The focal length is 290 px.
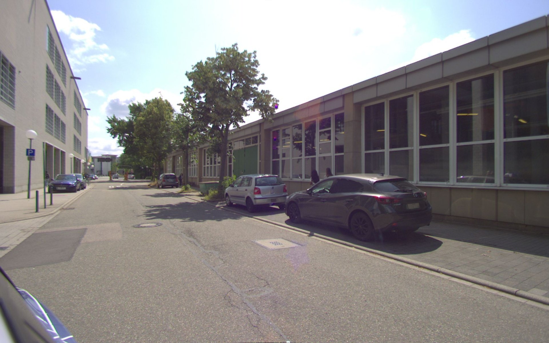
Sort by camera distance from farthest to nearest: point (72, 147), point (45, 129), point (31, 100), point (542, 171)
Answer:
point (72, 147) → point (45, 129) → point (31, 100) → point (542, 171)

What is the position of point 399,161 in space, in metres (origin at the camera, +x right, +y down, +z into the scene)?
(5.15, -0.33, 11.37)

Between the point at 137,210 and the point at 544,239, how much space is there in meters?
12.9

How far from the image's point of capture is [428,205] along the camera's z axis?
6297 mm

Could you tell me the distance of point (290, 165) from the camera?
53.0ft

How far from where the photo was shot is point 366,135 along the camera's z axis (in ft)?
38.7

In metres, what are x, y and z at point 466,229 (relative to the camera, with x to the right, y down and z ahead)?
(4.88, 1.44, 7.09)

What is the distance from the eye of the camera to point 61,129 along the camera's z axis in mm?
41210

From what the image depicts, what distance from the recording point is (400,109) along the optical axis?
1166 cm

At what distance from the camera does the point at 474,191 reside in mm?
7896

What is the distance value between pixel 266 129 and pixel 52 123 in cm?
3121

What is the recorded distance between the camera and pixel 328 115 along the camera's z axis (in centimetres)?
1340

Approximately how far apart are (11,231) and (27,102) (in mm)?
22619

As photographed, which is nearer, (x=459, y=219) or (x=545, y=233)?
(x=545, y=233)

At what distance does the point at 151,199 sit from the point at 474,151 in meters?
16.4

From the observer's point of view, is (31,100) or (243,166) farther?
(31,100)

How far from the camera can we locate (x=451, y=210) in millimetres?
8439

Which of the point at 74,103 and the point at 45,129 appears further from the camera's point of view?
the point at 74,103

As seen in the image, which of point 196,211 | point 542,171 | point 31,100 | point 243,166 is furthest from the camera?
point 31,100

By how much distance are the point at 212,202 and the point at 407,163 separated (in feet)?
31.3

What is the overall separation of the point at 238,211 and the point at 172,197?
9.21 metres

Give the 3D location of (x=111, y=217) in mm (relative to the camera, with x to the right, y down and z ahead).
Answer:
(-5574, 1593, 10049)

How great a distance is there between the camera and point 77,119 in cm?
6179
